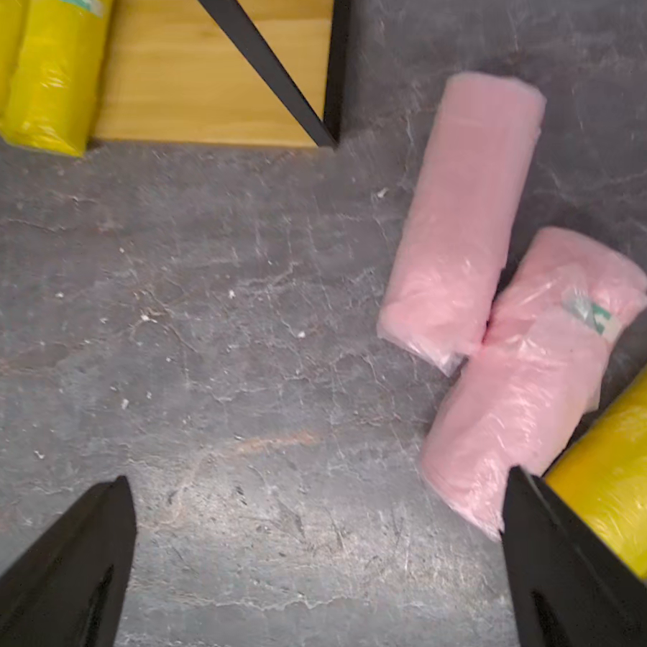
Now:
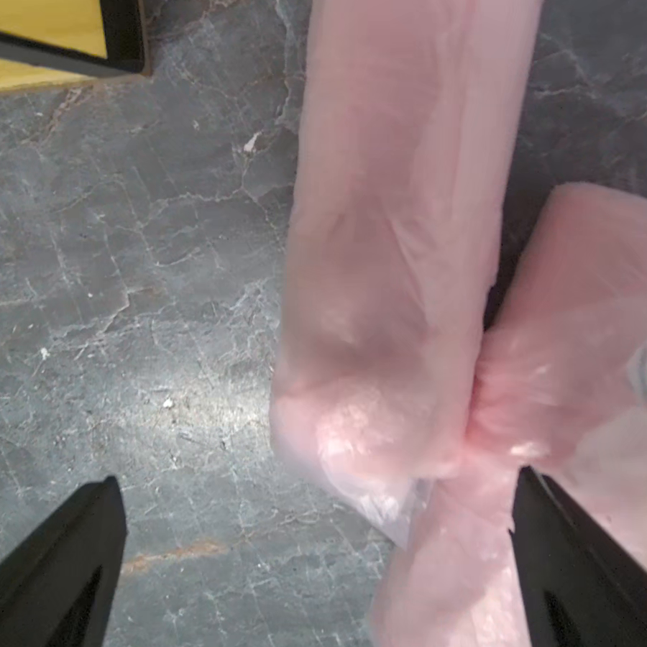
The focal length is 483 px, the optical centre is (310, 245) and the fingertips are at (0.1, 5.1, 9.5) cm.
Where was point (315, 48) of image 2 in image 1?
[431, 147]
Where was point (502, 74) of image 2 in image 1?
[515, 171]
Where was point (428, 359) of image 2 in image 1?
[469, 292]
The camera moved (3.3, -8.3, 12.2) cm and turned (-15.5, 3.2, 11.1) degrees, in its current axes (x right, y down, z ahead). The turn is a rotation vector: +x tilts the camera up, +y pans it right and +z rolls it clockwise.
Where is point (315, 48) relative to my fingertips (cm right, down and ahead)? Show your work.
Match in image 1: (431, 147)
Lens distortion: small
With the camera's turn undone = (431, 147) rotated by (15.5, -3.2, -11.1) degrees = (377, -20)
Shift in y = -20 - 48 = -68 px
Pixels from centre = -20 - 245 = -265 px
Depth = (focal length · move down - pixels from centre · move ahead) / shift = (483 · (-8.3) - (-265) · 12.2) / (-68) = (-4008.9 - (-3233)) / (-68) = -775.9 / (-68) = 11.4 cm
Right of the camera ≈ 0.1 cm
Down from the camera ≈ -4.4 cm
Offset = (right, down, depth) - fingertips = (0.1, -4.4, 11.4) - (0.1, 5.1, 9.5) = (0.0, -9.5, 1.9) cm
Is that point where the fingertips would close? no
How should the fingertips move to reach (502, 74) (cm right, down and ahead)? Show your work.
Match in image 1: (515, 171)
Lens distortion: small
With the camera's turn undone = (515, 171) rotated by (15.5, -3.2, -11.1) degrees = (469, -8)
Shift in y = -8 - 74 = -82 px
Pixels from centre = -8 - 245 = -253 px
Depth = (focal length · move down - pixels from centre · move ahead) / shift = (483 · (-8.3) - (-253) · 12.2) / (-82) = (-4008.9 - (-3086.6)) / (-82) = -922.3 / (-82) = 11.2 cm
Right of the camera ≈ 4.5 cm
Down from the camera ≈ -3.7 cm
Offset = (right, down, depth) - fingertips = (4.5, -3.7, 11.2) - (0.1, 5.1, 9.5) = (4.4, -8.8, 1.7) cm
Is that point where the fingertips would close? no
